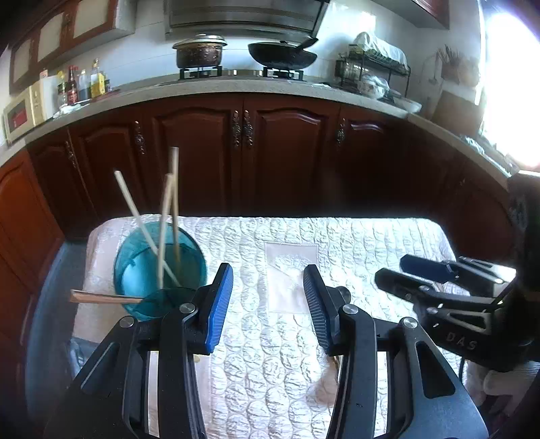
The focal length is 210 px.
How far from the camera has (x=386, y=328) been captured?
0.069m

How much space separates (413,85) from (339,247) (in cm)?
167.9

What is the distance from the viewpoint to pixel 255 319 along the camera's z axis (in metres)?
0.317

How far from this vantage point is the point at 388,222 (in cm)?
44.7

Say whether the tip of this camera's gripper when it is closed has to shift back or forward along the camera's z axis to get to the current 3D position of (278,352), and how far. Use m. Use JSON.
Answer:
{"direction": "forward", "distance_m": 0.145}

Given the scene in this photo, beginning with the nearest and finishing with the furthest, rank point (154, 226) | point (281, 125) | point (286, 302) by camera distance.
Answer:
point (154, 226), point (286, 302), point (281, 125)

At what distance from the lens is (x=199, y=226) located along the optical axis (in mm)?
392

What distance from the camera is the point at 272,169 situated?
92.5 centimetres

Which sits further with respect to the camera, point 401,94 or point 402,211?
point 401,94

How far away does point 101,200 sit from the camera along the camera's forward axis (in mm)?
817

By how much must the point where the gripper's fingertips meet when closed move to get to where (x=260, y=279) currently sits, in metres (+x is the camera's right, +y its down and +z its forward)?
(-0.012, 0.071, 0.241)

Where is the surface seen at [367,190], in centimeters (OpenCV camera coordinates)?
(58.8, -18.0, 111.4)

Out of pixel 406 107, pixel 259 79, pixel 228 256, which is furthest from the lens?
pixel 406 107

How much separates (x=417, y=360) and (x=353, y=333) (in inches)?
1.13

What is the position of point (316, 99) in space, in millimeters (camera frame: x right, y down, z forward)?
(205, -508, 741)

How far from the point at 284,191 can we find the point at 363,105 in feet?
1.887

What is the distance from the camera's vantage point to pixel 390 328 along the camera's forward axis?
2.67 inches

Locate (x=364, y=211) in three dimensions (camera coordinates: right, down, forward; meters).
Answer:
(0.613, -0.066, 1.205)

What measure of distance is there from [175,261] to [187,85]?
2.162 ft

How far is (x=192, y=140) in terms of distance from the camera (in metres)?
0.763

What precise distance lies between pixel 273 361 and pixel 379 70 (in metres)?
1.716

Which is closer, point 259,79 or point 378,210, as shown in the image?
point 259,79

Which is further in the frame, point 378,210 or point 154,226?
point 378,210

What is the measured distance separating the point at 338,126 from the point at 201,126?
59.7 cm

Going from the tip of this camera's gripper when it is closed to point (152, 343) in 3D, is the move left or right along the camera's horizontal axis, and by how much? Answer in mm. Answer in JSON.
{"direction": "left", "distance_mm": 46}

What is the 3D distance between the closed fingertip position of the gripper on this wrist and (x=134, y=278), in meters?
0.207

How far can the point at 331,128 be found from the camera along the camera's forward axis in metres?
0.843
